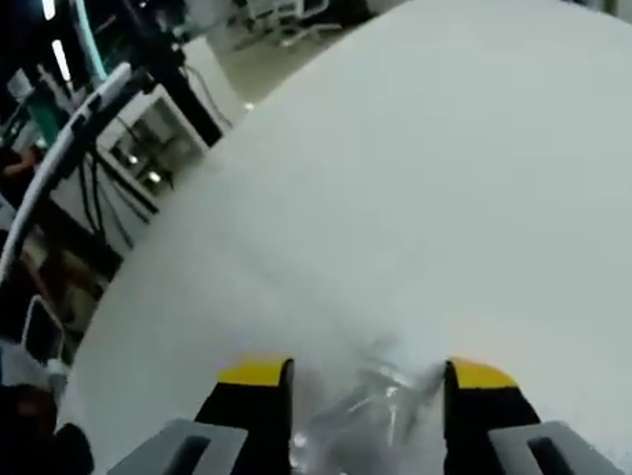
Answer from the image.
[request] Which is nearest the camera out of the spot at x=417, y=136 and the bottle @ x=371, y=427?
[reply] The bottle @ x=371, y=427
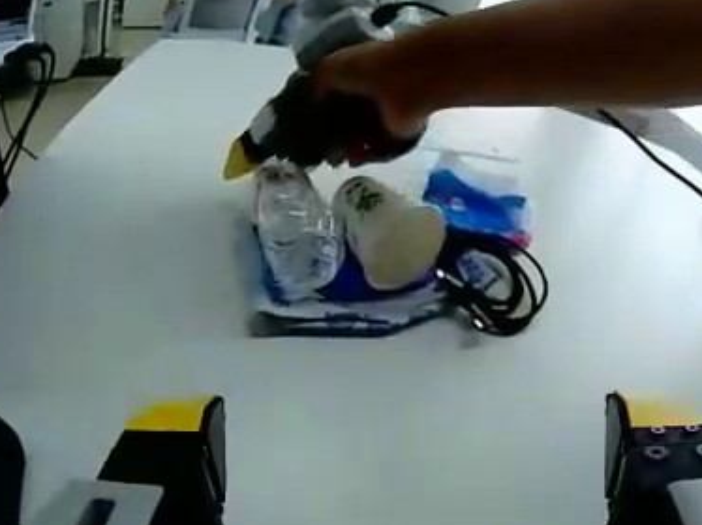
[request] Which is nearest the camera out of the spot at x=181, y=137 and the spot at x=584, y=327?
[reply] The spot at x=584, y=327
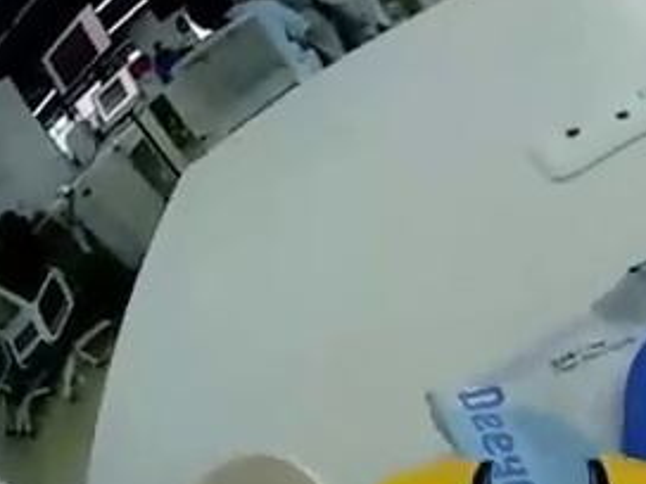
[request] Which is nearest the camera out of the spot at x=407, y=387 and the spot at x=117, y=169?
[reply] The spot at x=407, y=387
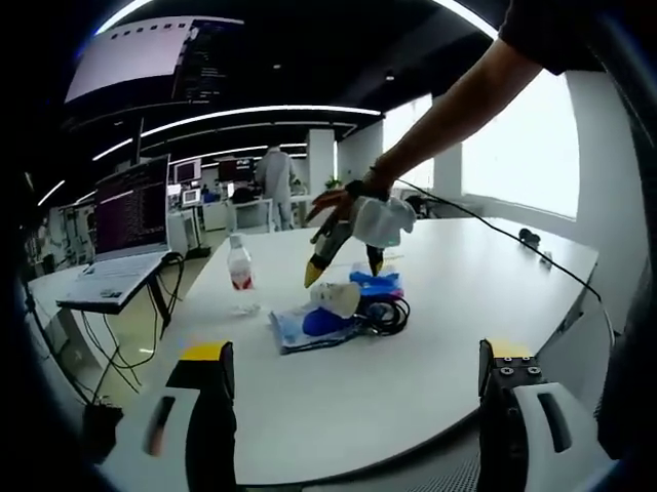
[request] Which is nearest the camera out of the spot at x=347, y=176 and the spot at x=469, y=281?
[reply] The spot at x=469, y=281
